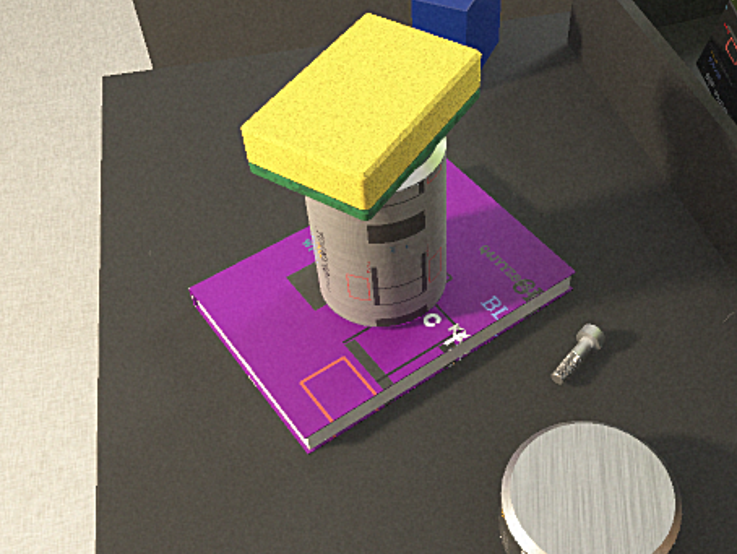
The distance from the camera to the box @ (x=461, y=0) is 62.9 cm.
The depth gap between the bolt @ (x=585, y=345) and the farther point at (x=481, y=20) is 15.2 cm.
Seen from the camera, the book @ (x=370, y=364) lies further off than the can @ (x=588, y=512) by about 8.7 cm.
Looking through the camera, the point at (x=416, y=260) is about 47.8 cm away.
Between the point at (x=658, y=532) and the point at (x=403, y=312), the lens is nearest to the point at (x=658, y=532).
The distance from the camera to the point at (x=215, y=374) comes out to 52.4 cm.
